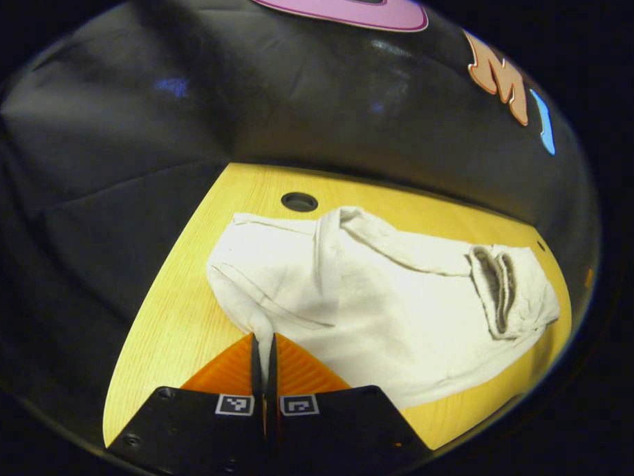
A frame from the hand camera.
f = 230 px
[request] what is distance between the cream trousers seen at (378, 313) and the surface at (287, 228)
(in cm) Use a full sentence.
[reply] The cream trousers seen at (378, 313) and the surface at (287, 228) are 14.7cm apart.
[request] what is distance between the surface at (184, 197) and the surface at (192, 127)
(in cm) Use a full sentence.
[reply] The surface at (184, 197) and the surface at (192, 127) are 16.0cm apart.
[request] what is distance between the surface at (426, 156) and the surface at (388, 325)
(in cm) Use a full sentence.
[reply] The surface at (426, 156) and the surface at (388, 325) are 35.9cm apart.
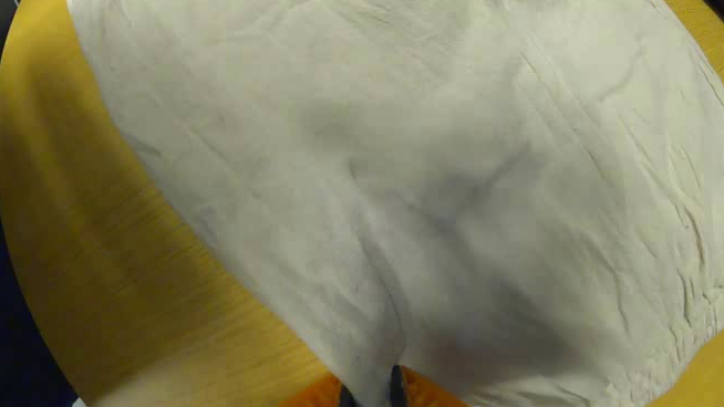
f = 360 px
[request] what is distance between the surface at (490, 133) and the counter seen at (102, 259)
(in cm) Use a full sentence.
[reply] The surface at (490, 133) and the counter seen at (102, 259) are 20.3cm apart.
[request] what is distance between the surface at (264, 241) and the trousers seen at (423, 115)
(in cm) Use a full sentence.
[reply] The surface at (264, 241) and the trousers seen at (423, 115) are 9.0cm apart.
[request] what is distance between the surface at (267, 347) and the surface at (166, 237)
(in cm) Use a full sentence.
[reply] The surface at (267, 347) and the surface at (166, 237) are 7.4cm apart.
